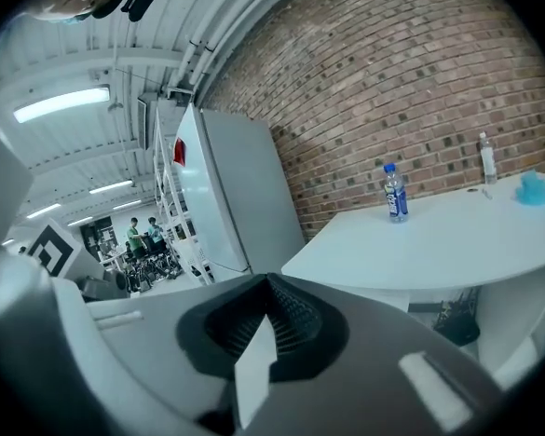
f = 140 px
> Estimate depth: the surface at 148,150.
92.4 inches
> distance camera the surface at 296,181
37.5 inches
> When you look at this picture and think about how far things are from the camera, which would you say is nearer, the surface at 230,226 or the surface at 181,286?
the surface at 230,226
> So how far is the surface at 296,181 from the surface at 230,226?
22.8 inches
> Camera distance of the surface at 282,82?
28.5 inches
